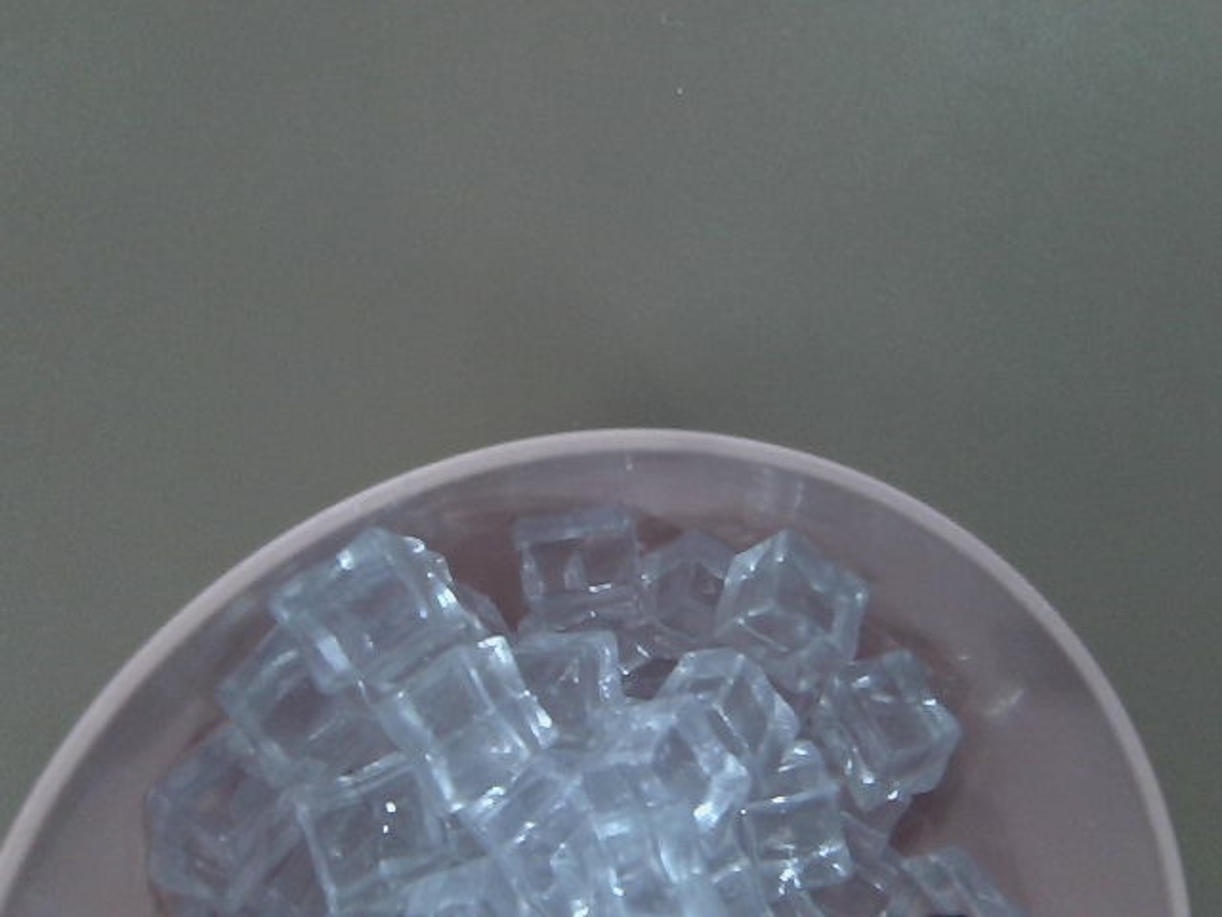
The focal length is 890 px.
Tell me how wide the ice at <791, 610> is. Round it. 3 cm
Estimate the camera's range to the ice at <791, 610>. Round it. 18 cm
